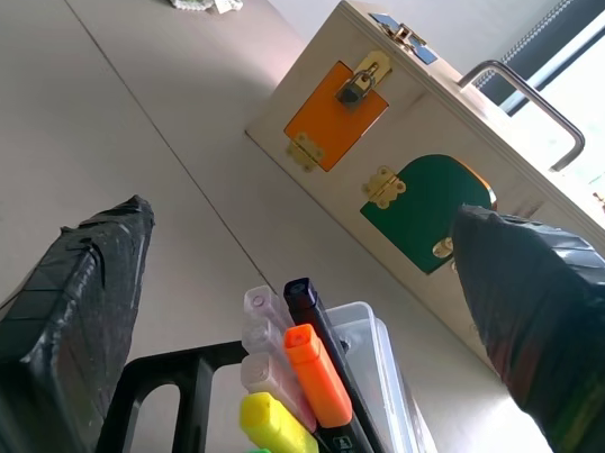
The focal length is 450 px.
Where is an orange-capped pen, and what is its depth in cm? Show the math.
Pixel: (313, 358)
Endpoints: (292, 327), (341, 425)
Span in pixels = sqrt((341 - 292)^2 + (425 - 327)^2) = 110 px
True span ≈ 2.7 cm
Depth = focal length * true span / span in pixels = 450 * 2.7 / 110 = 11.0 cm
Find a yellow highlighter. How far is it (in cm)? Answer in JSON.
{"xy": [271, 418], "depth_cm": 9.6}
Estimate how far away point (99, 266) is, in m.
0.071
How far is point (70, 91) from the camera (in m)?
0.272
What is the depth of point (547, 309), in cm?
6.7
